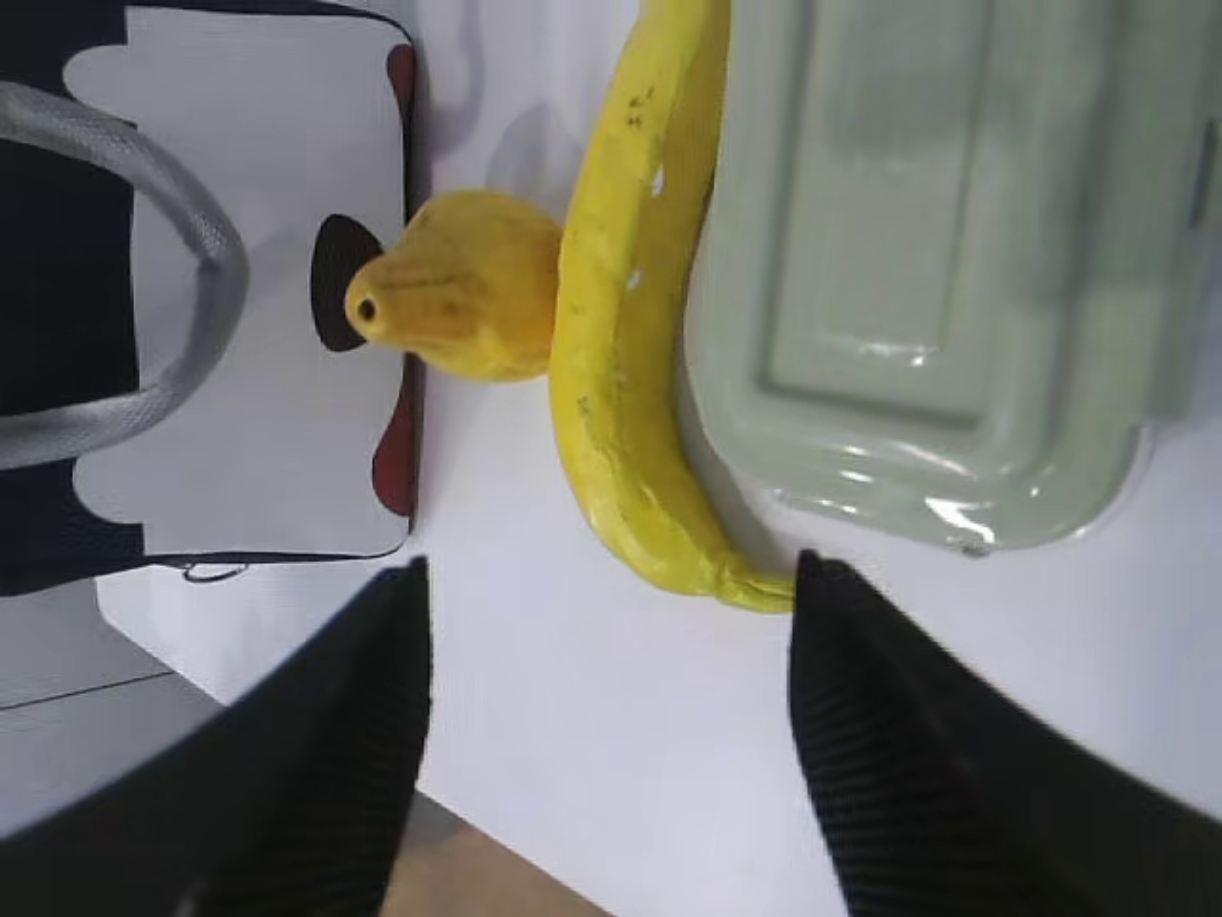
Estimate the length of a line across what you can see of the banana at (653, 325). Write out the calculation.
Real size ≈ 16.6 cm
Endpoints: (624, 51), (683, 592)
Size in pixels = √((683 - 624)² + (592 - 51)²) = 544 px
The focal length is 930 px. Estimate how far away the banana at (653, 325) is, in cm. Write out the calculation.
Depth = focal length × real size / size in pixels = 930 × 16.6 / 544 = 28.4 cm
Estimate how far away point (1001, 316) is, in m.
0.179
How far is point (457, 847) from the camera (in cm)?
41.7
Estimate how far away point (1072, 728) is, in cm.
23.2
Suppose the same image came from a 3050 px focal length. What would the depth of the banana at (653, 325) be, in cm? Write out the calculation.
Depth = focal length × real size / size in pixels = 3050 × 16.6 / 544 = 93.1 cm
